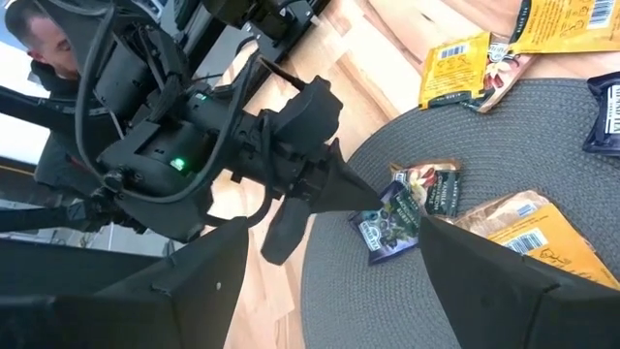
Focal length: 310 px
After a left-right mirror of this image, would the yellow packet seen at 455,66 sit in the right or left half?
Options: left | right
left
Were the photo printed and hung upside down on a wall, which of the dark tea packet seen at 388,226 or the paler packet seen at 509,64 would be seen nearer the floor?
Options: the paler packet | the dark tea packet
the paler packet
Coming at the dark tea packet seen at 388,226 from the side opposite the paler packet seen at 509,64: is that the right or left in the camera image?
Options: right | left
left
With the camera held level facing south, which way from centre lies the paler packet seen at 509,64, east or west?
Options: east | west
west
